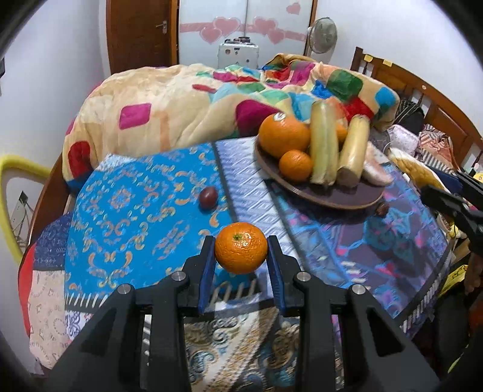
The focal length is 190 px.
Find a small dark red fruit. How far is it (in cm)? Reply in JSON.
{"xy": [208, 196], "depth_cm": 18.2}
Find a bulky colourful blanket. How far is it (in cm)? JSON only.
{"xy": [145, 110], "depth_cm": 39.8}
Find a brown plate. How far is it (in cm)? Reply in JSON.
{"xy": [341, 197], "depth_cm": 19.4}
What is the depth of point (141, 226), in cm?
16.7
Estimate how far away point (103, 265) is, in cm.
13.0
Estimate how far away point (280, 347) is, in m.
0.099
